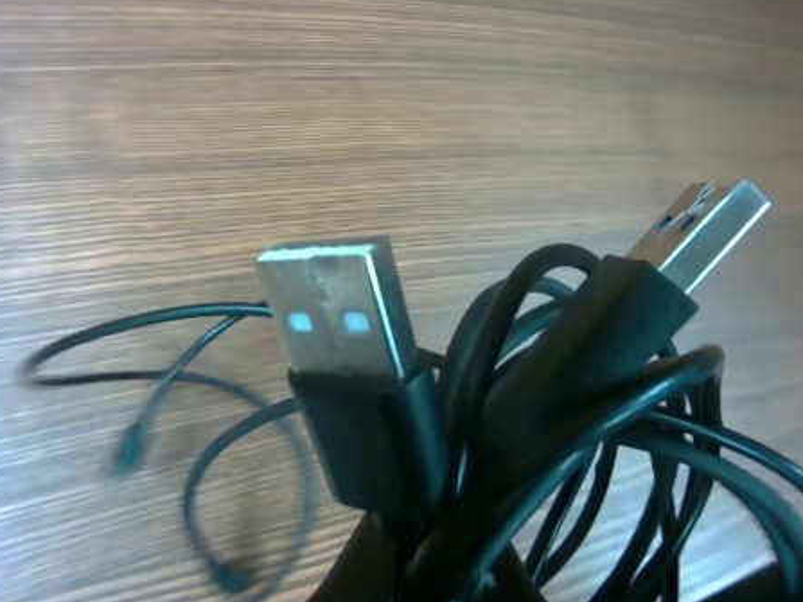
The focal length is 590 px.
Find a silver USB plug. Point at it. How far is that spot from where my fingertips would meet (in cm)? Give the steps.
Where the fingertips would meet: pixel (429, 506), depth ≈ 9.5 cm
Silver USB plug: pixel (333, 288), depth ≈ 7.2 cm
Ahead = object depth - fingertip depth = 7.2 - 9.5 = -2.3 cm
Right of the fingertips ≈ -1.2 cm
Down from the fingertips ≈ -3.5 cm
Distance = sqrt(ahead^2 + right^2 + down^2) = sqrt((-2.3)^2 + (-1.2)^2 + (-3.5)^2) = 4.4 cm
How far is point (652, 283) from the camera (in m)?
0.101
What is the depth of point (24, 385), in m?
0.236
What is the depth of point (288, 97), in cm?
30.5
